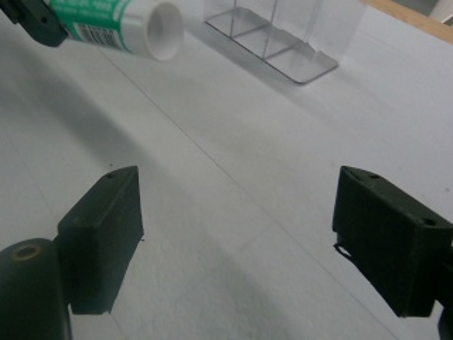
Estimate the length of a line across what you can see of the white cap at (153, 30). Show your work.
Physical span: about 2.7 cm
Edges: (122, 30), (183, 30)
Span in pixels = 183 - 122 = 61 px
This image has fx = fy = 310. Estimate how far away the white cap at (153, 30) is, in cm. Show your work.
Depth = focal length * physical span / span in pixels = 310 * 2.7 / 61 = 13.7 cm
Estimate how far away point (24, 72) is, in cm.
23.0
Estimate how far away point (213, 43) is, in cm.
27.9
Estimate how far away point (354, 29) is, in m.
0.266
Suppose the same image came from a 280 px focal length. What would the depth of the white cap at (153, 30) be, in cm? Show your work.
Depth = focal length * physical span / span in pixels = 280 * 2.7 / 61 = 12.4 cm
